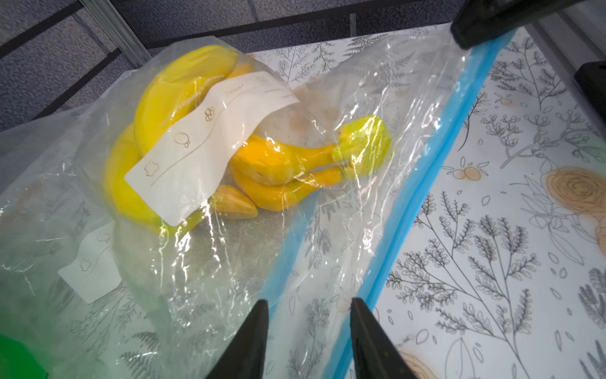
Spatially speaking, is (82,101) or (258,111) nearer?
(258,111)

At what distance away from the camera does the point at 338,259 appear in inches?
6.46

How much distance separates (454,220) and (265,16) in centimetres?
45.7

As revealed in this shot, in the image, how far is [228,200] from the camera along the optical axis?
172mm

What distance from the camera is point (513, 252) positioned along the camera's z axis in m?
0.14

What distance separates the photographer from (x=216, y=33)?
17.89 inches

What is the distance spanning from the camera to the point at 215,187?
0.481ft

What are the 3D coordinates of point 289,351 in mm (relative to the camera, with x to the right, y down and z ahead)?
(-11, 100, 140)

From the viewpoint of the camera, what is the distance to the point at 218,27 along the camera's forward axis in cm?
44.3

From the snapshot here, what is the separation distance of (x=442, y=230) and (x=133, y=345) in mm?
249

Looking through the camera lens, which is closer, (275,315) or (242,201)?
(275,315)

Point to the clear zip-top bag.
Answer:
(344, 229)

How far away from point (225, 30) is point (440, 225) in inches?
20.24

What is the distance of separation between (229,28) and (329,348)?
0.54 metres

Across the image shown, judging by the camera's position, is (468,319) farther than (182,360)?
No

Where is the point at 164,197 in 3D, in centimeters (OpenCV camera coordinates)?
(-9.5, 0.6, 14.2)

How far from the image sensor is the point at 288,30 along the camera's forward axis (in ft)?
1.39

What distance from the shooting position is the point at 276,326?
0.488 feet
